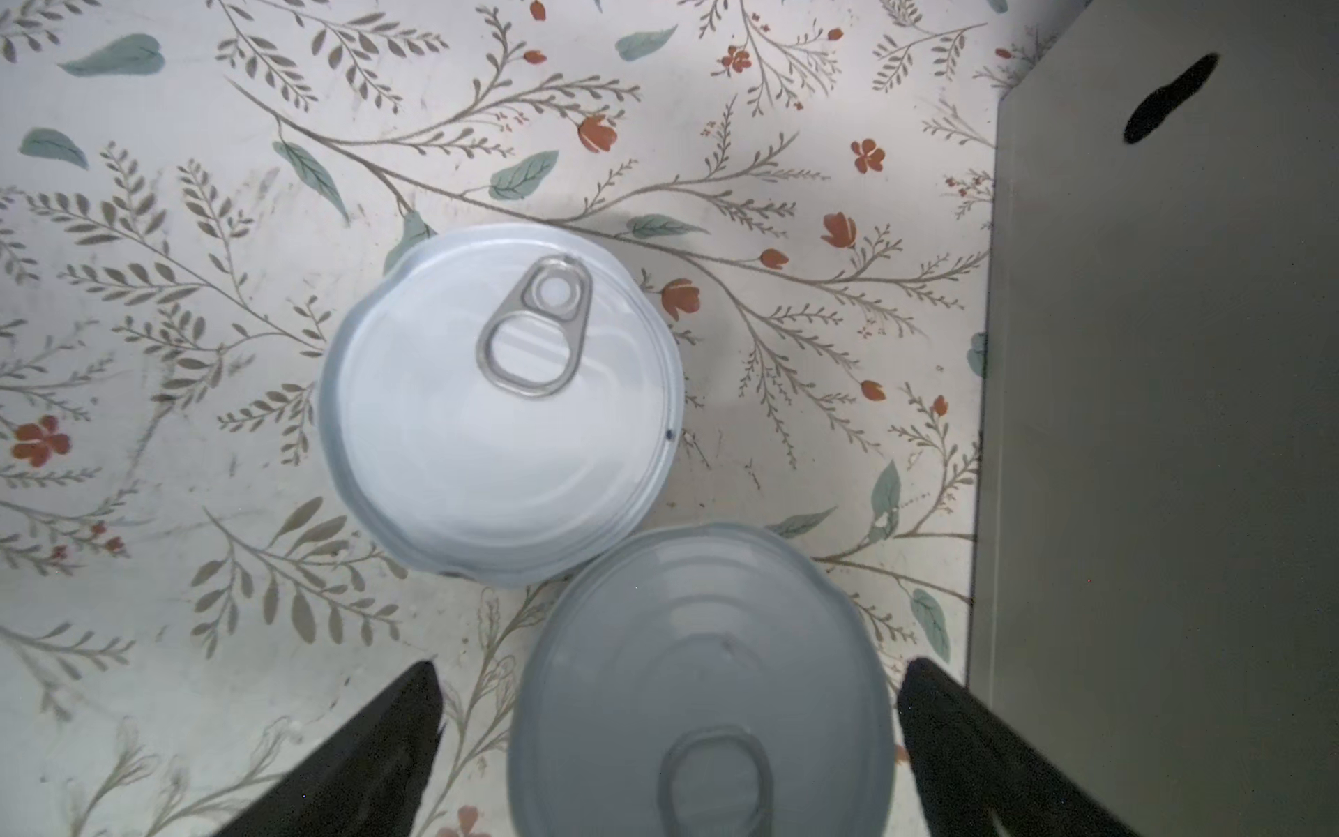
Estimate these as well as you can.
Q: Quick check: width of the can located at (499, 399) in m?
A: 0.073 meters.
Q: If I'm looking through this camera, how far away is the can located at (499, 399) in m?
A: 0.100 meters.
